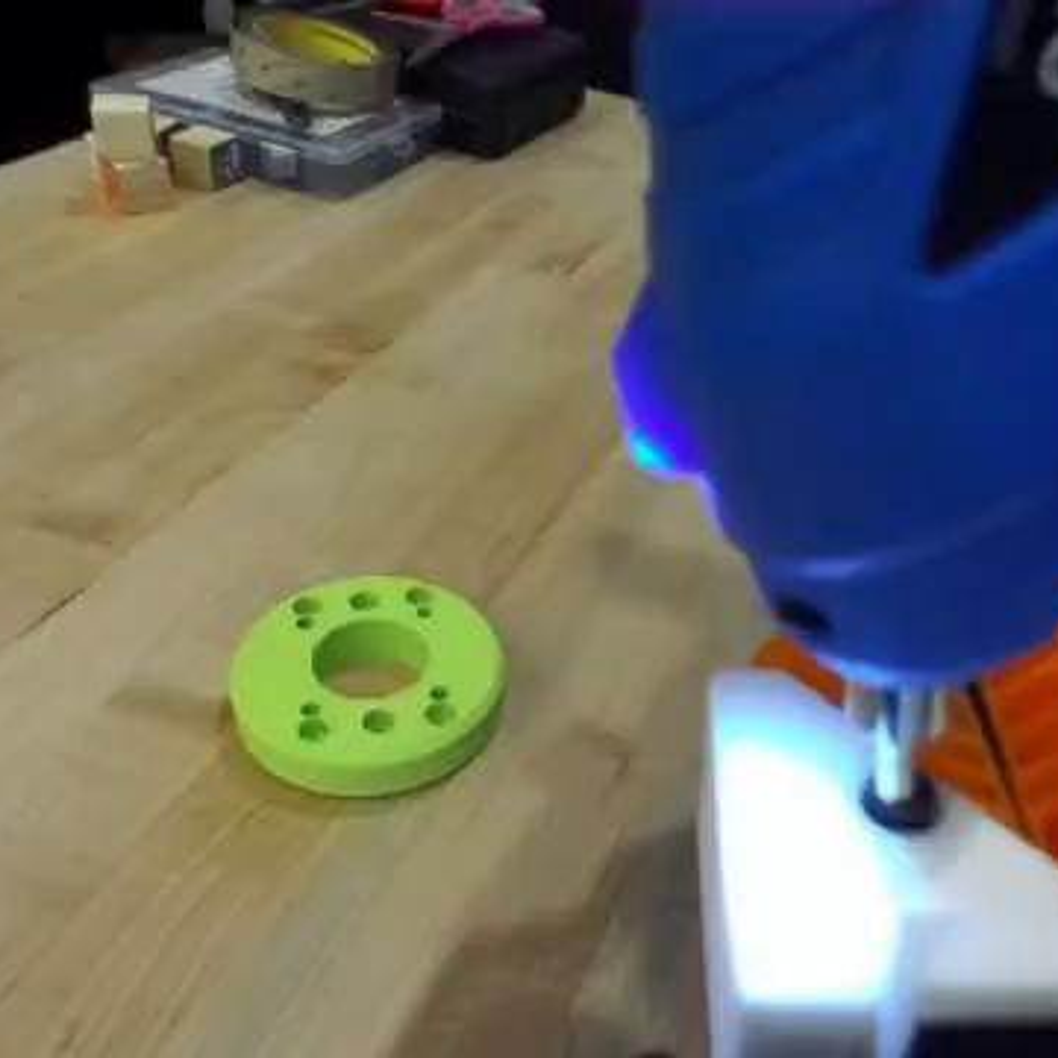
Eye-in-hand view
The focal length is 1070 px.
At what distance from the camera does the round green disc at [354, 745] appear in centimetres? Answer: 32.8 cm
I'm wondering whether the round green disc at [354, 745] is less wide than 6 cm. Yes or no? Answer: No
